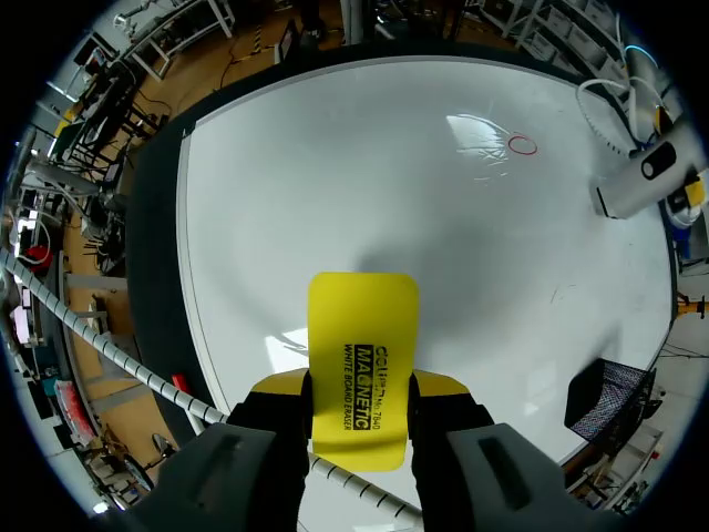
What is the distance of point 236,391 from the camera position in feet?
0.568

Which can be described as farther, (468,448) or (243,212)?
(243,212)

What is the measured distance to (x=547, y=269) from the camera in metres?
0.169

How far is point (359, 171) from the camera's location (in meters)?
0.183

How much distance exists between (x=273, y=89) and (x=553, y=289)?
37.1 cm

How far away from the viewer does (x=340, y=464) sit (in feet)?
0.283

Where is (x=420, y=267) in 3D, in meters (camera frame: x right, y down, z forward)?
(0.046, -0.003, 0.175)

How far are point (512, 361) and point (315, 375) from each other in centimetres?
17.4

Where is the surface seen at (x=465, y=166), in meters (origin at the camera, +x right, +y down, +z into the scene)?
(0.095, -0.094, 0.180)

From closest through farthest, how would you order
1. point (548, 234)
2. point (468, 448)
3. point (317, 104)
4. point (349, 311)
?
1. point (468, 448)
2. point (349, 311)
3. point (548, 234)
4. point (317, 104)

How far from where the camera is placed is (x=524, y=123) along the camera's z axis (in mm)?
181

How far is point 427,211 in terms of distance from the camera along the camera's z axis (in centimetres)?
17.8

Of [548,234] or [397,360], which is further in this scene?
[548,234]

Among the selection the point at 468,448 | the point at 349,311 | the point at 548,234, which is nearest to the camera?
the point at 468,448

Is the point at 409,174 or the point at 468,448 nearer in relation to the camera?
the point at 468,448

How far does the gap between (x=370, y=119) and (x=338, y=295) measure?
0.181 metres

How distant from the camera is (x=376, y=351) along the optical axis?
0.095 metres

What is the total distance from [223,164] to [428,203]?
204 mm

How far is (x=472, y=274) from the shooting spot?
172 millimetres

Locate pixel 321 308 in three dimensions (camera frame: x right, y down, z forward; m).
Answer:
(-0.016, 0.015, 0.094)

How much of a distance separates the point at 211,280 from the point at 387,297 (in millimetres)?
171

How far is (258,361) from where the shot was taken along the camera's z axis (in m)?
0.174

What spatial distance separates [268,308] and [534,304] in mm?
232
